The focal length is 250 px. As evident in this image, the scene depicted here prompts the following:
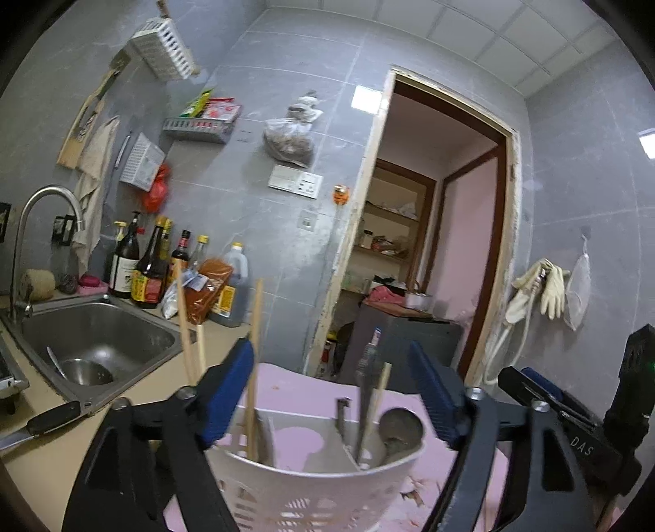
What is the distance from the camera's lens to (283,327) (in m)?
0.813

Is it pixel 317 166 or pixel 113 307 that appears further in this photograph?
pixel 317 166

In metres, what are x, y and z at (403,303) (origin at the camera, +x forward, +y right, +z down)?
(1.620, 0.501, 0.182)

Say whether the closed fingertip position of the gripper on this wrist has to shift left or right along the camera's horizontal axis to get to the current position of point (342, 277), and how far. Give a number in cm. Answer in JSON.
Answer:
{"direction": "right", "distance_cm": 4.5}

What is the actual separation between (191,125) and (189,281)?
20.96 inches

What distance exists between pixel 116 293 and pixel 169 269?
20.4cm

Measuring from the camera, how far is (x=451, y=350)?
1.287 metres

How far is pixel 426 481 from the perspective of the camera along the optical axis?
24.0cm

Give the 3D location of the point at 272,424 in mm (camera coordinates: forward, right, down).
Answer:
(173, -45, 119)

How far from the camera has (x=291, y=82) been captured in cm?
78.3

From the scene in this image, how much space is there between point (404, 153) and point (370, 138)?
1.495 meters

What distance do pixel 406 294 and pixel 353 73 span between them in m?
1.338

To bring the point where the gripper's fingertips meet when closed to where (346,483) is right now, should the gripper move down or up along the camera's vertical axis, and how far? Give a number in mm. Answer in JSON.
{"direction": "down", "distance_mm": 93}

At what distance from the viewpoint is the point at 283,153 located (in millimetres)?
729

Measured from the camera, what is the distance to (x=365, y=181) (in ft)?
2.740

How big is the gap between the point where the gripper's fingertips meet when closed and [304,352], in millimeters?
736

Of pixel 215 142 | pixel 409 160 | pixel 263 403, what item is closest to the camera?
pixel 263 403

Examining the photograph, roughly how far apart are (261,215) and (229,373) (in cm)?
76.3

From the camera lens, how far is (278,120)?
701 mm

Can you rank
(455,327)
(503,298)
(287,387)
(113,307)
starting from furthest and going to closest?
(455,327) > (503,298) > (113,307) > (287,387)

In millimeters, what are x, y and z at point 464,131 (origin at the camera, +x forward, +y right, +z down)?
(1536, 1070, -1140)

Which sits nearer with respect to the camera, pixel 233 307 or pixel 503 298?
pixel 233 307

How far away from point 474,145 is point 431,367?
6.826ft

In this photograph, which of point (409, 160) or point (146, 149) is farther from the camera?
point (409, 160)

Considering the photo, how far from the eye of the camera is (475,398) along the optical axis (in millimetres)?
72

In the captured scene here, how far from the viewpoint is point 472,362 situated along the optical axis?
93.2 cm

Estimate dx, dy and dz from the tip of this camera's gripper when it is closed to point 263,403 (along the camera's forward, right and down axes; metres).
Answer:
(0.234, -0.107, 0.173)
